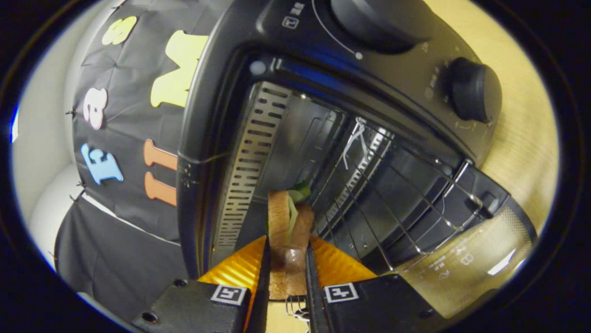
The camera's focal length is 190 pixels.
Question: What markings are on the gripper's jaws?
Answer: Each jaw has a black-and-white square marker on it.

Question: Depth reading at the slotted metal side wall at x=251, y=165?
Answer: 135 mm

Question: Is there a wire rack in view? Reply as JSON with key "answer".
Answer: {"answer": "yes"}

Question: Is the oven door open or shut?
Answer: The oven door is open.

